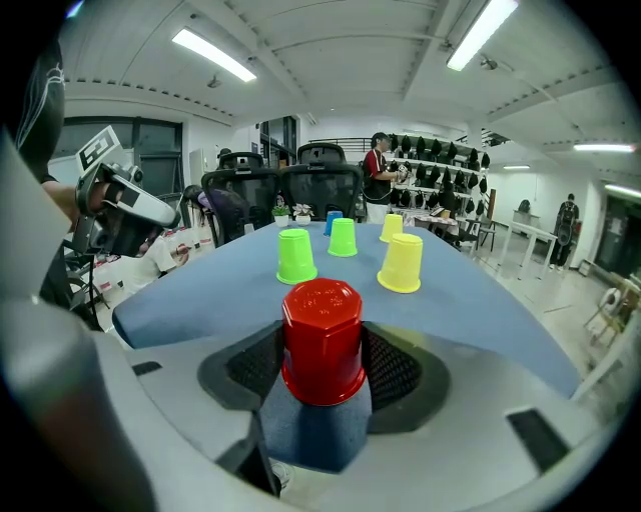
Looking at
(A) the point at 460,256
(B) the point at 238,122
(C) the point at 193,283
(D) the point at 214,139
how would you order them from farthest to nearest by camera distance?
(B) the point at 238,122
(D) the point at 214,139
(A) the point at 460,256
(C) the point at 193,283

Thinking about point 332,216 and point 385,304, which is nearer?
point 385,304

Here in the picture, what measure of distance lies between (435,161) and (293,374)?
115.26 inches

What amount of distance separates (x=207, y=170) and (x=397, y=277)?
3.269 m

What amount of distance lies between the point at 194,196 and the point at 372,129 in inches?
268.73

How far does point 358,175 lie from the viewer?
81.2 cm

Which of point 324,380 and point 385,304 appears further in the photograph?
point 385,304

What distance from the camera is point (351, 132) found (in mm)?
5431

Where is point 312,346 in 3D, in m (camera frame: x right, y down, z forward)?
(-0.006, 0.052, 0.075)

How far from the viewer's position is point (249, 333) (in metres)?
0.071

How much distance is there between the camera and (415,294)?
0.687ft

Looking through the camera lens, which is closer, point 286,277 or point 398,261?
point 398,261

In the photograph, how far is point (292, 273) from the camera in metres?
0.243

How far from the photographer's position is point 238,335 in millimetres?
66

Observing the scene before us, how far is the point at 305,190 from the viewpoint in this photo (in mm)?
928

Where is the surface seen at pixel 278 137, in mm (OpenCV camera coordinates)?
(-1780, -4614, 5139)

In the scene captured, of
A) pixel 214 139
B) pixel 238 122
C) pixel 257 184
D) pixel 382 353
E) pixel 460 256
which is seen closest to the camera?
pixel 382 353

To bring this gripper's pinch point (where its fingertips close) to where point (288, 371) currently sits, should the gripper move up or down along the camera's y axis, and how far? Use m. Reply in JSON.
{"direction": "down", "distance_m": 0.033}

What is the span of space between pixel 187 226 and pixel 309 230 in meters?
3.427

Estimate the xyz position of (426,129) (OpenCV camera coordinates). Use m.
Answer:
(3.812, -4.520, 4.020)

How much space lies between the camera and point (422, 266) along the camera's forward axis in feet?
0.951

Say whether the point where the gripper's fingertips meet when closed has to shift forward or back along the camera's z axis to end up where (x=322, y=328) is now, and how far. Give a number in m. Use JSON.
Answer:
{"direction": "back", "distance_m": 0.034}

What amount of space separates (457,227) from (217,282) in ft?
7.324

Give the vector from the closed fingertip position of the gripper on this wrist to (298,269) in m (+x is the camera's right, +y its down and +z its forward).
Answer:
(-0.032, -0.024, 0.136)

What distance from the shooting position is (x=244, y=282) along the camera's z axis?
9.67 inches

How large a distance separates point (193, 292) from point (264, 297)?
0.135m

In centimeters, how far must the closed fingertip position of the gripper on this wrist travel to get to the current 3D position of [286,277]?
15.1
